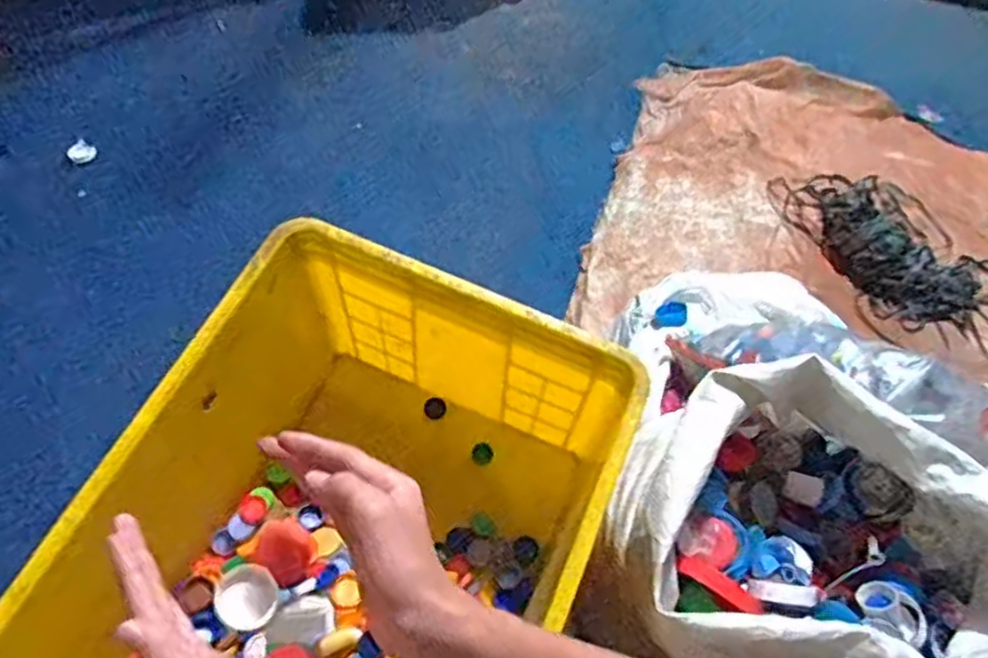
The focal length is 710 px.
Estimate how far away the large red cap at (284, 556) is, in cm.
53.5
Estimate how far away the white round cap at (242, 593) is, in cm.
49.2
